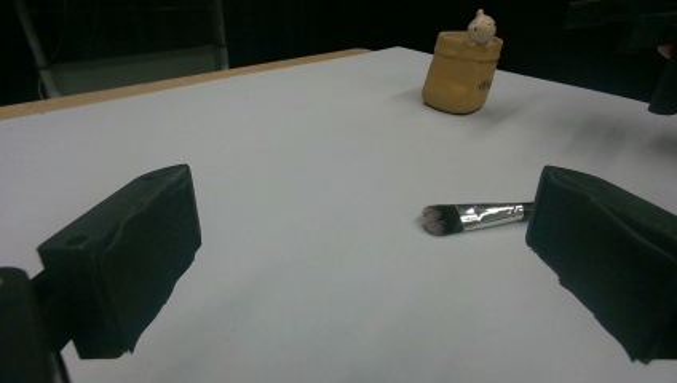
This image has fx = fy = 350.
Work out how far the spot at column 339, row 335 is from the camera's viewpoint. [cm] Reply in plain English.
It's about 15.3 centimetres away.
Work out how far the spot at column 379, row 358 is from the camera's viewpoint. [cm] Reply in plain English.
It's about 14.6 centimetres away.
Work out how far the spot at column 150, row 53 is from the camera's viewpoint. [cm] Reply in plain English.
It's about 164.7 centimetres away.
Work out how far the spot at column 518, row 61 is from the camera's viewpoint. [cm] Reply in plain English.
It's about 81.9 centimetres away.
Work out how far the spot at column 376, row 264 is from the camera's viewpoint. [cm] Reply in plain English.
It's about 19.2 centimetres away.
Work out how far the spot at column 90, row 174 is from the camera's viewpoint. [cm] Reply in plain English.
It's about 24.5 centimetres away.
